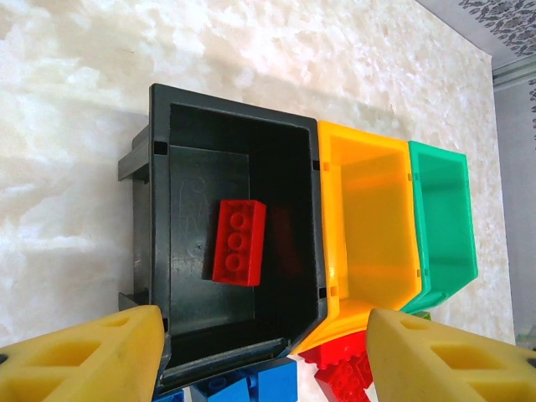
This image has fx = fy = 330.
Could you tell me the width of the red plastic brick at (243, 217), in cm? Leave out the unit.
3.6
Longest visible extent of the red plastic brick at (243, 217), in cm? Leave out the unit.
6.3
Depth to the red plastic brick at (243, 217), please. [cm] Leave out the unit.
25.2
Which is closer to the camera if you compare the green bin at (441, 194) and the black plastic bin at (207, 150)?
black plastic bin
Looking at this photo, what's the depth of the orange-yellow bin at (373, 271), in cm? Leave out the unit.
32.8
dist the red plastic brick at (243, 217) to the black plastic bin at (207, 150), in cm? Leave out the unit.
6.5
